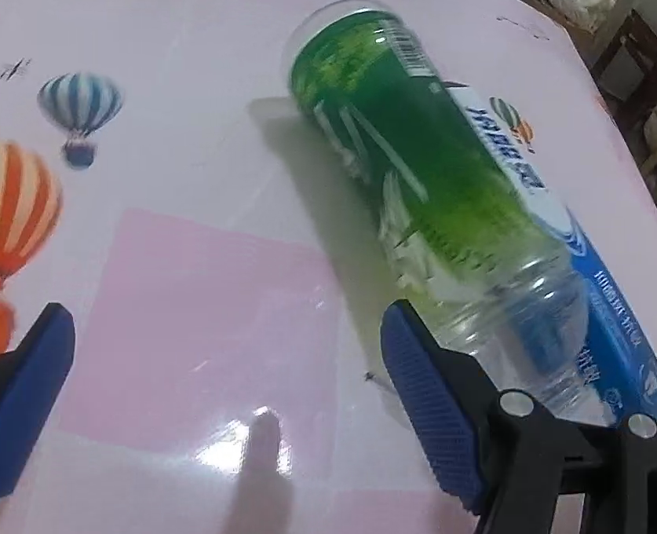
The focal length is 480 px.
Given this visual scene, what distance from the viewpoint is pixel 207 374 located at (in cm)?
16.3

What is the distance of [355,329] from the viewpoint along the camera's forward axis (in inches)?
7.76

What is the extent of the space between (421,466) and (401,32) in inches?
7.22

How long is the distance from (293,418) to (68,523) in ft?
0.280

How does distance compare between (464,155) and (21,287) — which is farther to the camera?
(464,155)

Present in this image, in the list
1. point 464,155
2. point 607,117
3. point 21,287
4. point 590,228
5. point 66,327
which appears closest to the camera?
point 66,327

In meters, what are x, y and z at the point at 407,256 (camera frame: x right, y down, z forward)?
(0.029, -0.003, 0.178)

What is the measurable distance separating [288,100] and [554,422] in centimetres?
22.0

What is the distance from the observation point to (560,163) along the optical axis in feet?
1.104

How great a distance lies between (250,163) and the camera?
0.219 metres

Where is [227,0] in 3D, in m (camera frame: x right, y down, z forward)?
(-0.064, -0.180, 0.287)

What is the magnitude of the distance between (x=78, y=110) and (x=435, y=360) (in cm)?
19.0

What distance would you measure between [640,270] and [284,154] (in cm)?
28.3

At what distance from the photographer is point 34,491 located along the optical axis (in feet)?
0.391

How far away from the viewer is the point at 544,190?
220mm

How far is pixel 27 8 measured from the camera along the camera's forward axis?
213 millimetres

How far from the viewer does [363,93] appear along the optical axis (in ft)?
0.630

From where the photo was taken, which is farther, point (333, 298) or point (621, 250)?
point (621, 250)

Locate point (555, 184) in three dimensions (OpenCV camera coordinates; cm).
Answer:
(16.5, -5.1, 31.8)

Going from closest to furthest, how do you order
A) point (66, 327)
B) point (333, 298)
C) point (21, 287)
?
point (66, 327), point (21, 287), point (333, 298)

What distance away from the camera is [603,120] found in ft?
1.399

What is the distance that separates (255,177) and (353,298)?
7.0 cm

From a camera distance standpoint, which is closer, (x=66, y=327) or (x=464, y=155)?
(x=66, y=327)
